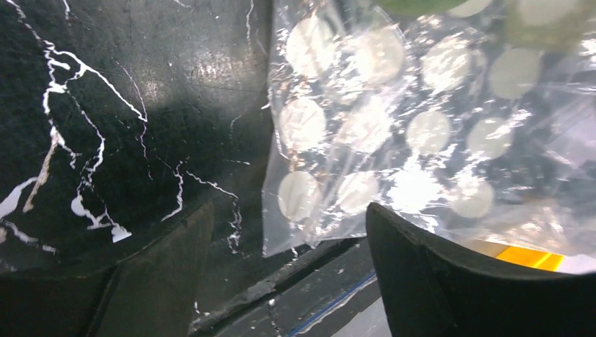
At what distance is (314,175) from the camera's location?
0.197 meters

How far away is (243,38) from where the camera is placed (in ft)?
0.459

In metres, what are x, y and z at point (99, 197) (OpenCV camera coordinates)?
(-0.086, 0.012, 0.134)

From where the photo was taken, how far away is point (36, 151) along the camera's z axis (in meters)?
0.114

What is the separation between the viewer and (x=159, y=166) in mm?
144

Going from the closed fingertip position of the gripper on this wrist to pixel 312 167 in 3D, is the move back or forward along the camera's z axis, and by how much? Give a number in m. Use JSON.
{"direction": "forward", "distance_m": 0.045}

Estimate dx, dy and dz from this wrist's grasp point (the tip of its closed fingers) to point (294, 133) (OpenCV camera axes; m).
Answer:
(0.004, -0.040, 0.030)

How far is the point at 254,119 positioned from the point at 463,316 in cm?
12.8

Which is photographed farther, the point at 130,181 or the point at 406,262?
the point at 130,181

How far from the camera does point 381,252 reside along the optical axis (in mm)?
121

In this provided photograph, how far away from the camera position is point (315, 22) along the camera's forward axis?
6.19 inches

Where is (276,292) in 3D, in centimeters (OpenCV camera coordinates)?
(-1.3, 10.0, 25.0)

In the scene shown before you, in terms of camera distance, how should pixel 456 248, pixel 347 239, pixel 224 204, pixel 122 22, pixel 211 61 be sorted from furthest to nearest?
pixel 347 239, pixel 224 204, pixel 211 61, pixel 122 22, pixel 456 248

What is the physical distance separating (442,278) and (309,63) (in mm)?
129

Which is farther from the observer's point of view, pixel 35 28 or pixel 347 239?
pixel 347 239

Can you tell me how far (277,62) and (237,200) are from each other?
81 mm

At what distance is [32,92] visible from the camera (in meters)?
0.105

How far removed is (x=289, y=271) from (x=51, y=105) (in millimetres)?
193

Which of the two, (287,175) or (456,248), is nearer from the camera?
(456,248)

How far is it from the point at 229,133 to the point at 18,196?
0.089m

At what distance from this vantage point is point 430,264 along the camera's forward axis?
0.260 feet

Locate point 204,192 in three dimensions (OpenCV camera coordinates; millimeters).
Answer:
(-47, 12, 165)

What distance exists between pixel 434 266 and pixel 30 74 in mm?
141

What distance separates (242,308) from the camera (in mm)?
232

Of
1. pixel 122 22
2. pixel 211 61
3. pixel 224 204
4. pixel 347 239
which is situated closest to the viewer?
pixel 122 22

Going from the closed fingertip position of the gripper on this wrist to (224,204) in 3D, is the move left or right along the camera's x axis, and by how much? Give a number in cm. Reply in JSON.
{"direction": "left", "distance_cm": 3.7}

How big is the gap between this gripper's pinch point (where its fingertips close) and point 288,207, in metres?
0.052
